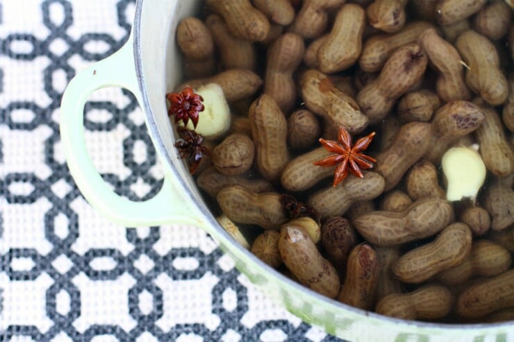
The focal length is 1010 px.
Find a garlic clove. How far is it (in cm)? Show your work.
Position in the image: (462, 173)
Opposite edges: (462, 146), (462, 197)
Size in pixels = 197 - 146 = 51 px
True size ≈ 2.4 cm
Depth = focal length * true size / size in pixels = 1010 * 2.4 / 51 = 47.5 cm
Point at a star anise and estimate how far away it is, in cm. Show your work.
Position in the image: (346, 155)
Opposite edges: (314, 164), (372, 139)
Size in pixels = sqrt((372 - 314)^2 + (164 - 139)^2) = 63 px
True size ≈ 2.9 cm
Depth = focal length * true size / size in pixels = 1010 * 2.9 / 63 = 46.5 cm
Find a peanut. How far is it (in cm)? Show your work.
Position in the image: (405, 223)
Opposite edges: (358, 232), (453, 212)
Size in pixels = sqrt((453 - 358)^2 + (232 - 212)^2) = 97 px
True size ≈ 4.5 cm
Depth = focal length * true size / size in pixels = 1010 * 4.5 / 97 = 46.9 cm
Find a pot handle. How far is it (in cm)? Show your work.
Position in the image: (83, 159)
Opposite edges: (83, 71), (142, 225)
Size in pixels = sqrt((142 - 83)^2 + (225 - 71)^2) = 165 px
True size ≈ 6.7 cm
Depth = focal length * true size / size in pixels = 1010 * 6.7 / 165 = 41.0 cm
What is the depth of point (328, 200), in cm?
47.5
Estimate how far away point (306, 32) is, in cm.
49.8
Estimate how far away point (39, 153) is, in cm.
51.7
